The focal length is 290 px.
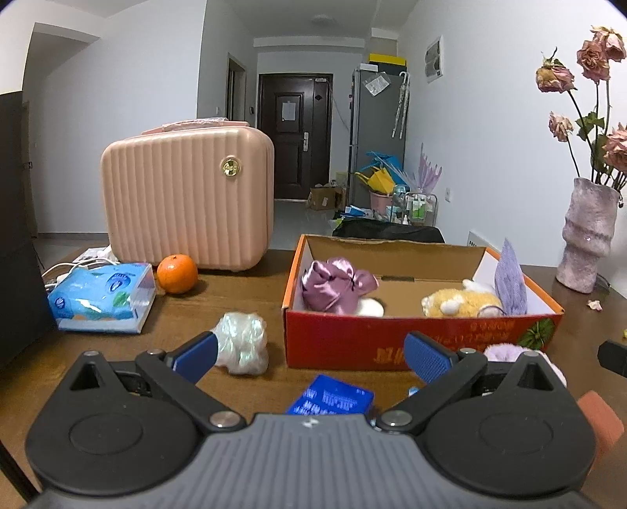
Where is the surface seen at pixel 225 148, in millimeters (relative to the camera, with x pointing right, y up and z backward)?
(-126, 164, -389)

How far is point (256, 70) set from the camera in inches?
152.30

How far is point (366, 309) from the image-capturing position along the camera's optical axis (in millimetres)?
332

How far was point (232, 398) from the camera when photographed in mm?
240

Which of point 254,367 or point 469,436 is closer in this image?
point 469,436

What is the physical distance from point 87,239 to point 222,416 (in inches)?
149.61

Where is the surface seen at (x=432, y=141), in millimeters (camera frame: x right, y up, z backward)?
(918, 922, -1973)

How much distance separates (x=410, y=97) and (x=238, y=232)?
9.144ft

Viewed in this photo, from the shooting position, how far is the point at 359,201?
301.0cm

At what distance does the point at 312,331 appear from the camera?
26.0 centimetres

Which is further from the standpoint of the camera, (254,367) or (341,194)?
(341,194)

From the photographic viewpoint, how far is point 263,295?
0.42 m

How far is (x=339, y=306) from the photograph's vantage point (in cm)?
31.0

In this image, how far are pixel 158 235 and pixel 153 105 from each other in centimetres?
260.6

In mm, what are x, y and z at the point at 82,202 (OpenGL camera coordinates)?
(-2659, 689, -2568)

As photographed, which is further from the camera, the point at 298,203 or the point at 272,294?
the point at 298,203

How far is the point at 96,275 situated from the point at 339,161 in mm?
4573

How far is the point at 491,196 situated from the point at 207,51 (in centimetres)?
270.0

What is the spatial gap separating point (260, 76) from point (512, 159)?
4250 mm

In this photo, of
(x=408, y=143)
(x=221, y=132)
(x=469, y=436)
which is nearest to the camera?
(x=469, y=436)

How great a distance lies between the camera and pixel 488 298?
1.002ft

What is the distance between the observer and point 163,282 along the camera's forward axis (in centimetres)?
38.5

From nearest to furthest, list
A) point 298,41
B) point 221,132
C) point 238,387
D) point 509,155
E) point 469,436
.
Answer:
point 469,436, point 238,387, point 221,132, point 509,155, point 298,41
